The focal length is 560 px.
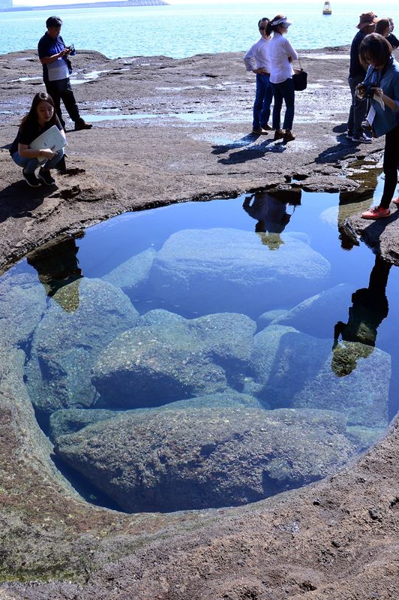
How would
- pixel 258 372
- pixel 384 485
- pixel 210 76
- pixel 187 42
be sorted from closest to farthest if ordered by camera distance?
pixel 384 485, pixel 258 372, pixel 210 76, pixel 187 42

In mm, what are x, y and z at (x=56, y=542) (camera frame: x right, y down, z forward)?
(-651, 1103, 2600)

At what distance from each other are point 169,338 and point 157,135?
6.34 m

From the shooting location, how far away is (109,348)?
4.13 metres

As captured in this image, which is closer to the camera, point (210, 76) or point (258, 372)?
point (258, 372)

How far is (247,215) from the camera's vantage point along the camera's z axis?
624cm

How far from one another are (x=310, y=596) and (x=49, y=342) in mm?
2837

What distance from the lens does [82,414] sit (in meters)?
3.65

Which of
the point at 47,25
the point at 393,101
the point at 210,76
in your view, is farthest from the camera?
the point at 210,76

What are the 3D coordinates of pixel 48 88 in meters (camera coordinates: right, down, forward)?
(-2.33, -3.25, 8.51)

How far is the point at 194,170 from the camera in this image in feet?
24.7

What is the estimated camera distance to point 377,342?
13.1ft

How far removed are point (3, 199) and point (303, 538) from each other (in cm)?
490

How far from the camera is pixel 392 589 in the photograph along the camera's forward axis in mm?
1881

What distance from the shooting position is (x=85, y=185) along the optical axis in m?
6.40

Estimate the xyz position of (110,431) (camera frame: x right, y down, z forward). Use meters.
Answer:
(-0.52, 0.77, 3.33)

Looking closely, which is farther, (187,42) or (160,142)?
(187,42)

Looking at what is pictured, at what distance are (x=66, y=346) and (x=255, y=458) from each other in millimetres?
1818

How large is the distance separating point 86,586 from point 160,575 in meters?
0.31

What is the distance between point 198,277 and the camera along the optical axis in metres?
5.05

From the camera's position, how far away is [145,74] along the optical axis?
17.8 m

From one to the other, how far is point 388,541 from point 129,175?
218 inches

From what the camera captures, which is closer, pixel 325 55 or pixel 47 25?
pixel 47 25
